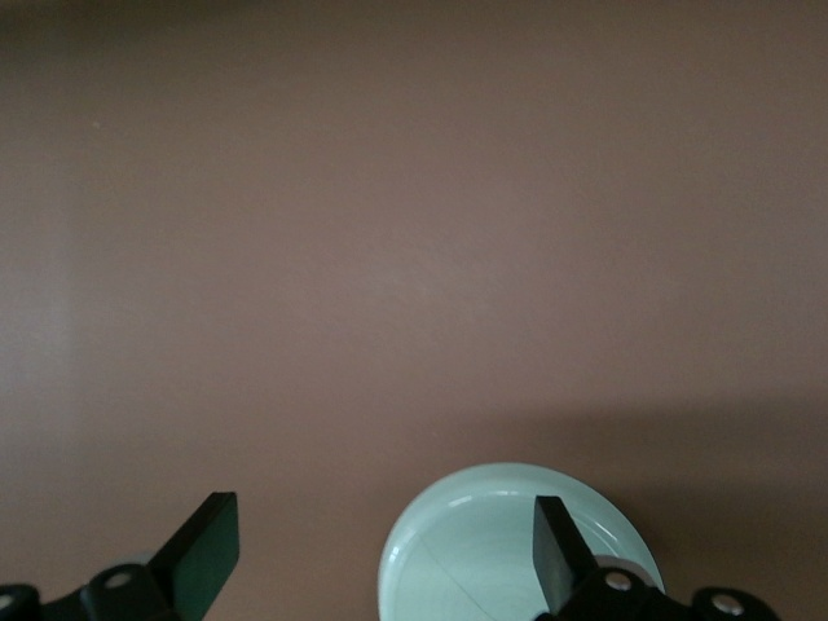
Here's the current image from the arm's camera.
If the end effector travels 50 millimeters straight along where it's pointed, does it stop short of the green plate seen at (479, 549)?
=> yes
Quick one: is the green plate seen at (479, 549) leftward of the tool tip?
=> no
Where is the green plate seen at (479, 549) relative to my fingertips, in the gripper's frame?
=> right by 47 millimeters, down by 88 millimeters, forward by 126 millimeters
